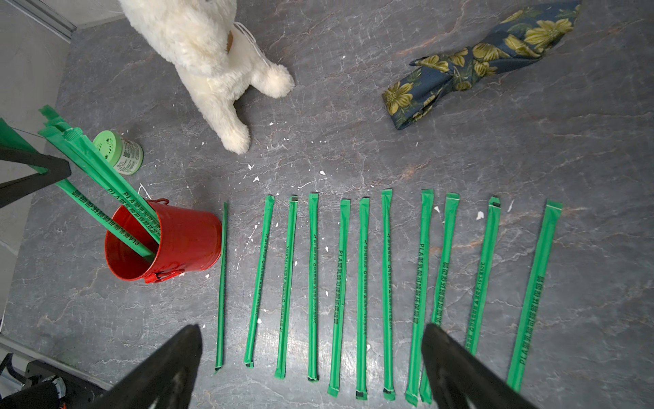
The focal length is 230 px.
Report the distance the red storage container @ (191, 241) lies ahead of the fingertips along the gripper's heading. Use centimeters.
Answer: 20.0 centimeters
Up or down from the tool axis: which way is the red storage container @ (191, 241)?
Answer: down
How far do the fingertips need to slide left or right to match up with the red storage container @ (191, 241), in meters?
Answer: 0.173 meters left
